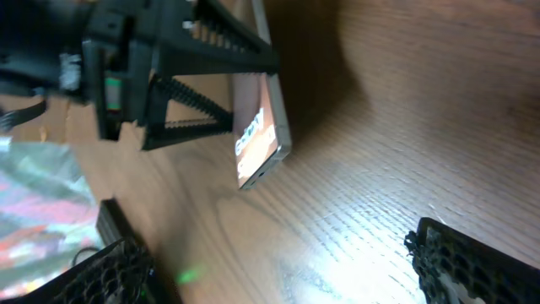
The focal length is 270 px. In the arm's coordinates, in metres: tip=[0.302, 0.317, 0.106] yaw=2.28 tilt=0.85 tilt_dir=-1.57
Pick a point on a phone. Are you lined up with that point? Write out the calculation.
Phone: at (263, 143)
Where the gripper would land if lowered straight down: (380, 215)
Gap right in the image ≈ -0.050 m
Gap up in the image ≈ 0.046 m
Image right, in the arm's axes = (cos(yaw), sin(yaw)) = (cos(2.28), sin(2.28)) = (-0.651, 0.759)
Image up, in the arm's axes = (-sin(yaw), cos(yaw)) = (-0.759, -0.651)
Move = gap right × image right + gap up × image up = -0.050 × (-0.651, 0.759) + 0.046 × (-0.759, -0.651) = (-0.002, -0.068) m
Target = tip + move = (0.302, 0.317) + (-0.002, -0.068) = (0.300, 0.249) m
Length of the move = √((-0.002)² + (-0.068)²) = 0.068 m
Lined up (within 0.02 m)? 0.068 ≥ 0.02, so no
